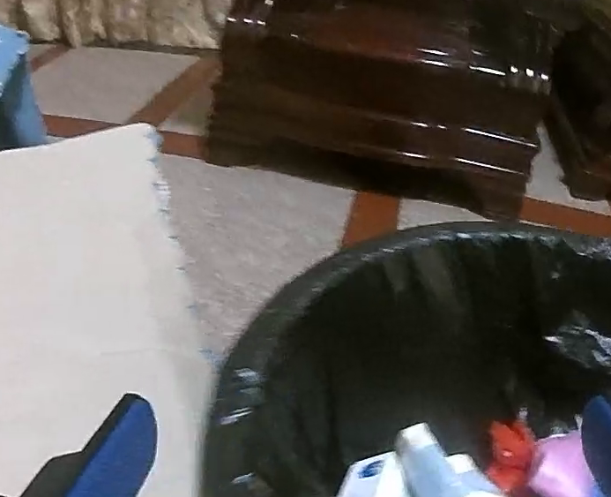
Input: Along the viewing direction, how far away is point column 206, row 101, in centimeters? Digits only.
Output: 165.1
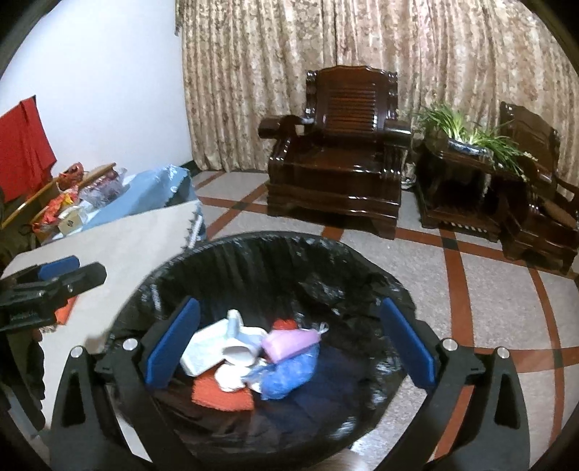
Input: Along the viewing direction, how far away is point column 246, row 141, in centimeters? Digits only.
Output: 208.6
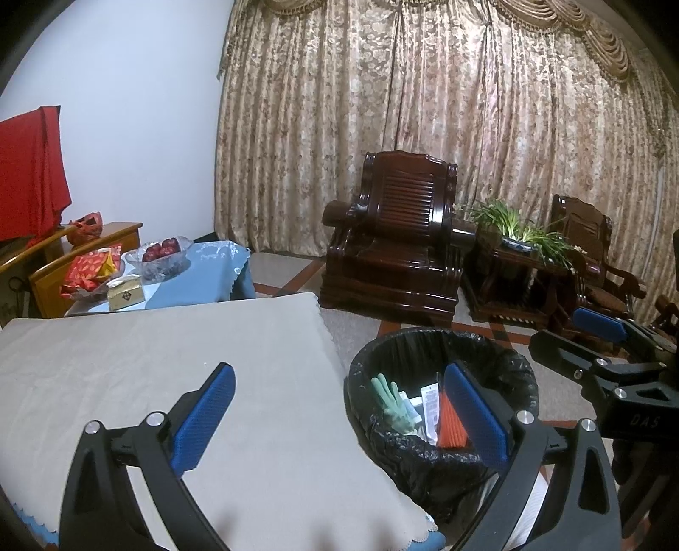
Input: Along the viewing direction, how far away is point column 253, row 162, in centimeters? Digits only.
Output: 210.7
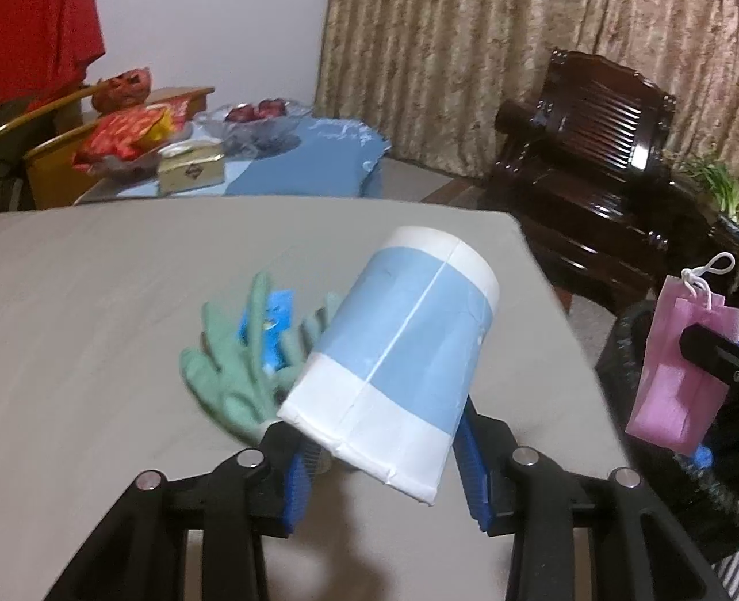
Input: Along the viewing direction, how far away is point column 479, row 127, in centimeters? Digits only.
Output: 187.0
